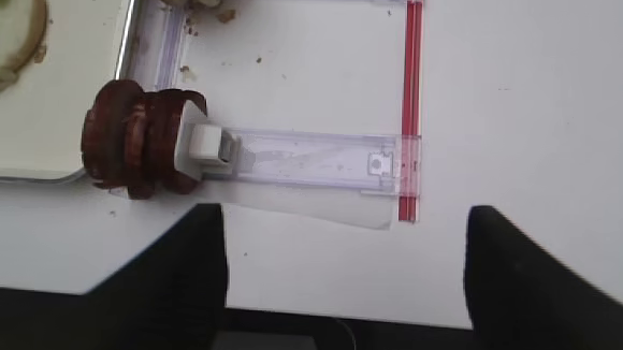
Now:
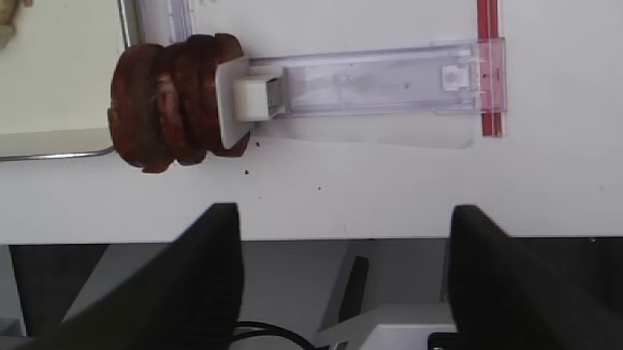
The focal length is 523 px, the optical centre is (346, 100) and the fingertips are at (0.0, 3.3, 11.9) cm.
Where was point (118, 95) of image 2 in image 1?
[100, 101]
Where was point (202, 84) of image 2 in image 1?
[169, 115]
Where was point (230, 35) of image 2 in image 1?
[199, 94]
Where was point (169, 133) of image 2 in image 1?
[129, 150]
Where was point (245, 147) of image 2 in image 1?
[191, 190]
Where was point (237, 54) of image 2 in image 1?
[203, 109]
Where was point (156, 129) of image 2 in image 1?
[119, 145]
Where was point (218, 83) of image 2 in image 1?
[183, 118]
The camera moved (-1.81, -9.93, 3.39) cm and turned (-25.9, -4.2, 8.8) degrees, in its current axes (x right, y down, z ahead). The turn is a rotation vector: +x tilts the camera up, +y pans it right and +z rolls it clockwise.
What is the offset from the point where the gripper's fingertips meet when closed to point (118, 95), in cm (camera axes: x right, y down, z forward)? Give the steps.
Same point in image 1: (100, 101)
Lens distortion: small
With the camera's turn undone = (100, 101) rotated by (25.9, 4.2, -8.8) degrees = (110, -108)
Parallax in y = -108 - 95 = -203 px
Pixels from centre = -108 - 100 = -208 px
Depth = (focal length * move down - pixels from centre * move ahead) / parallax = (523 * (-9.93) - (-208) * 3.39) / (-203) = (-5193.39 - (-705.12)) / (-203) = -4488.27 / (-203) = 22.1 cm
Right of the camera = (x - centre x) * depth / focal length = (118 - 346) * 22.1 / 523 = -9.6 cm
Down from the camera = (y - centre y) * depth / focal length = (95 - 100) * 22.1 / 523 = -0.2 cm
Offset = (right, down, depth) - fingertips = (-9.6, -0.2, 22.1) - (0.0, 3.3, 11.9) = (-9.6, -3.5, 10.2) cm
Is that point where the fingertips would close? no
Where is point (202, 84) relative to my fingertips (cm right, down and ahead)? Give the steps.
Same point in image 1: (169, 115)
Lens distortion: small
With the camera's turn undone = (169, 115) rotated by (25.9, 4.2, -8.8) degrees = (184, -105)
Parallax in y = -105 - 84 = -189 px
Pixels from centre = -105 - 100 = -205 px
Depth = (focal length * move down - pixels from centre * move ahead) / parallax = (523 * (-9.93) - (-205) * 3.39) / (-189) = (-5193.39 - (-694.95)) / (-189) = -4498.44 / (-189) = 23.8 cm
Right of the camera = (x - centre x) * depth / focal length = (202 - 346) * 23.8 / 523 = -6.6 cm
Down from the camera = (y - centre y) * depth / focal length = (84 - 100) * 23.8 / 523 = -0.7 cm
Offset = (right, down, depth) - fingertips = (-6.6, -0.7, 23.8) - (0.0, 3.3, 11.9) = (-6.6, -4.0, 11.9) cm
Is that point where the fingertips would close? no
